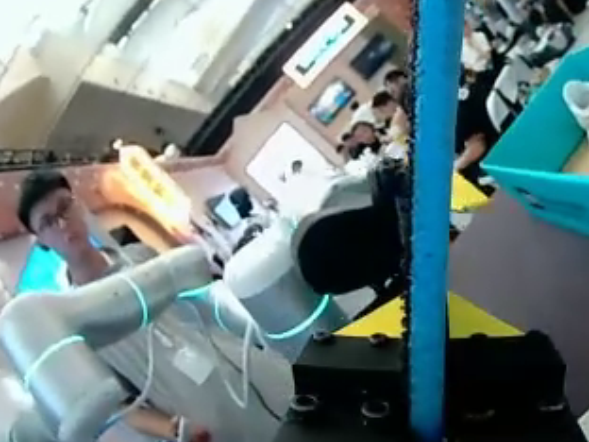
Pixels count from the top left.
At what distance from the camera does the spot at (584, 357) appear in feet? Answer: 1.1
what depth is the spot at (223, 70) at
Report lengths in feet. Answer: 23.7
what is distance of the spot at (578, 38) to the camera
Report lengths in feet. Answer: 9.8
